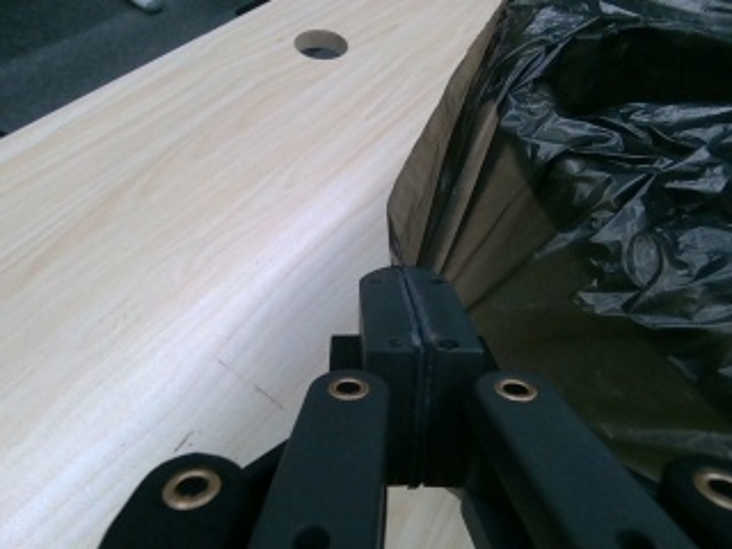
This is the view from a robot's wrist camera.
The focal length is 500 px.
The distance between the lens and the point at [12, 408] is twenty-four centimetres.
In camera coordinates, the point at [330, 179] has a depth of thirty-six centimetres.
The depth of the point at [566, 357] is fourteen centimetres.
The estimated depth of the point at [177, 26] from the camera is one hundred fifty-four centimetres.
